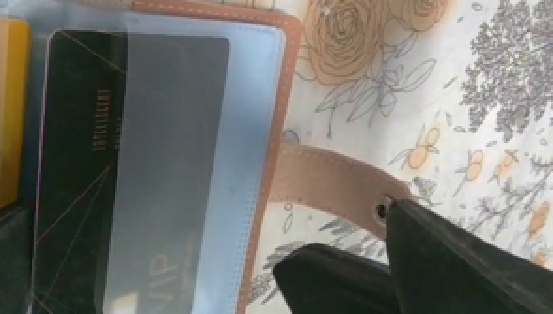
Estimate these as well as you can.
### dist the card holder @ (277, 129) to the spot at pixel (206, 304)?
59mm

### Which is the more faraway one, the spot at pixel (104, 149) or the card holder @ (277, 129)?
The card holder @ (277, 129)

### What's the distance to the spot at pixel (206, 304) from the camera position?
190mm

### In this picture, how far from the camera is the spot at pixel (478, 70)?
264mm

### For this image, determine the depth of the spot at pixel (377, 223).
193mm

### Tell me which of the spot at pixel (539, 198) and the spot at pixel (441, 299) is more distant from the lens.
The spot at pixel (539, 198)

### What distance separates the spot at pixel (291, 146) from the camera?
199mm

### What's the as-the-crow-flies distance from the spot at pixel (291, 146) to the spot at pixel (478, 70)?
110mm

